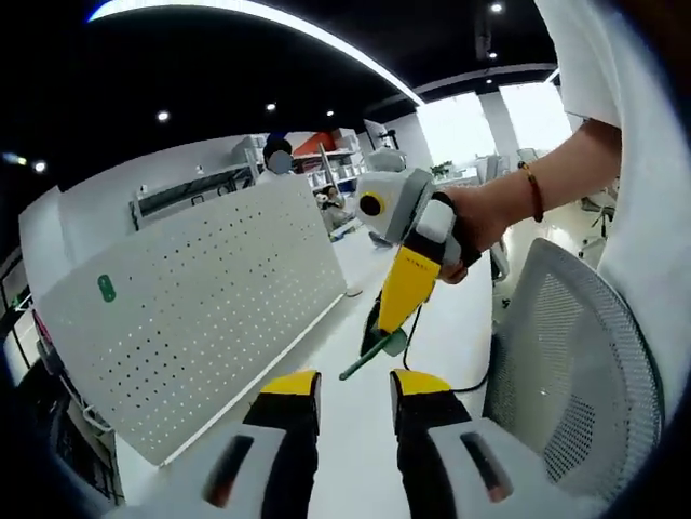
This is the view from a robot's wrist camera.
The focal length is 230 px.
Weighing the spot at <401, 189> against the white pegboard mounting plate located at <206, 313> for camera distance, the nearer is the spot at <401, 189>.
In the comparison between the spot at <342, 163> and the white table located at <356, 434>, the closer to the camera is the white table located at <356, 434>.
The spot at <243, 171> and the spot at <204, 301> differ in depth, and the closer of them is the spot at <204, 301>.
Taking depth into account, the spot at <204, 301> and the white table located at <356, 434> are 34 cm apart.
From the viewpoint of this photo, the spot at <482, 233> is 20 cm away.
